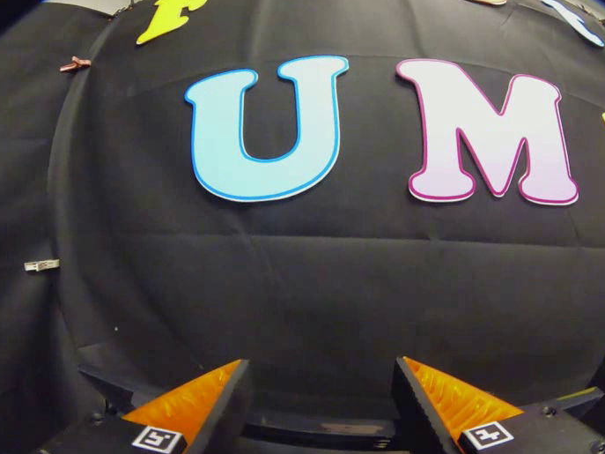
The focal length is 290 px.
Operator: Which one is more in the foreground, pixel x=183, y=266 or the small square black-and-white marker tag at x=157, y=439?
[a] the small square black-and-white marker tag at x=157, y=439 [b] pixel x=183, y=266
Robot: a
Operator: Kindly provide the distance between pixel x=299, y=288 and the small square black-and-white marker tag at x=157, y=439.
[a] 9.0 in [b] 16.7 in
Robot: b
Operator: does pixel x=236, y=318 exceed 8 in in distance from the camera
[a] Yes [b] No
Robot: a
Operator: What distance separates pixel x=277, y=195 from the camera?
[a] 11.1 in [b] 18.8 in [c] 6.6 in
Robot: b
